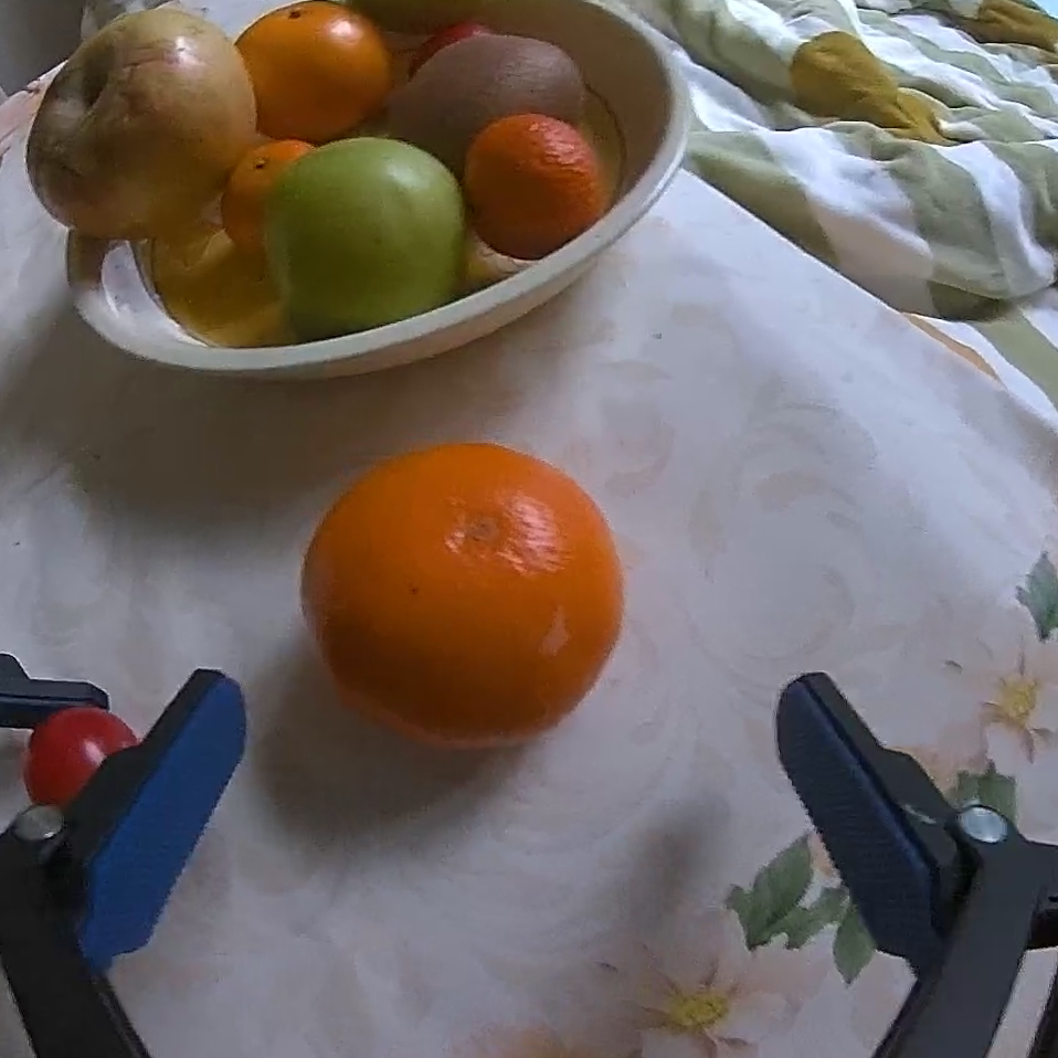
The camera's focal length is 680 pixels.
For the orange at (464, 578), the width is 57 millimetres.
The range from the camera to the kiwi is 159 millimetres.
